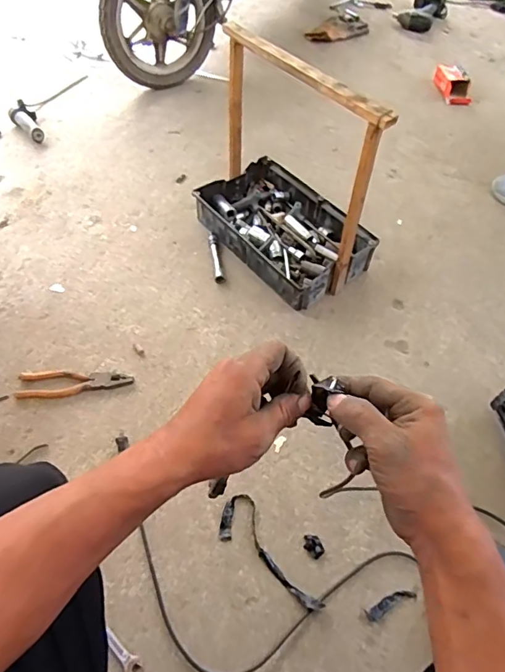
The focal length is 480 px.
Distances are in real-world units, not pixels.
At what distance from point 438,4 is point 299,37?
0.468 meters

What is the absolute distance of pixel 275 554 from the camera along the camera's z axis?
2.203ft

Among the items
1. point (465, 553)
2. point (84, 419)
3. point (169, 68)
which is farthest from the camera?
point (169, 68)

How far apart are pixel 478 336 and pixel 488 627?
68.1 cm

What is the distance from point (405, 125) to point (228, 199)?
542 mm

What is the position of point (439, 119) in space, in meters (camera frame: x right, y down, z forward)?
(0.485, -0.564, 1.234)

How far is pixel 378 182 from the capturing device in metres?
1.108

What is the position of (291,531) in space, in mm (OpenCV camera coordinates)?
(56, 285, 692)

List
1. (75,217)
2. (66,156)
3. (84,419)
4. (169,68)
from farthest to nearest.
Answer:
(169,68)
(66,156)
(75,217)
(84,419)

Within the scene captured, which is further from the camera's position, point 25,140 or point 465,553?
point 25,140

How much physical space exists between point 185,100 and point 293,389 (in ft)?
3.694

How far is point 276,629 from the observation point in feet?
2.031

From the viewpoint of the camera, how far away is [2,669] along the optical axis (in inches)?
11.78

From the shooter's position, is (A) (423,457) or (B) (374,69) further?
(B) (374,69)

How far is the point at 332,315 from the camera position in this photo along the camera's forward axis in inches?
35.65

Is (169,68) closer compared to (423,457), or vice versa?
(423,457)

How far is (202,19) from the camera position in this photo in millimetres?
1220

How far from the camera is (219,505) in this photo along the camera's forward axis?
27.56 inches

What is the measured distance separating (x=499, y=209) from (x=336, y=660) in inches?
37.51

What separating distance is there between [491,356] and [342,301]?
28.4 cm

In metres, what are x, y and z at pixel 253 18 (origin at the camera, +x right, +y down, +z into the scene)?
(0.003, -1.020, 1.523)

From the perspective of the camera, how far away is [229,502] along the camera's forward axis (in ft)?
2.305

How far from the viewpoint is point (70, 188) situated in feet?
3.532
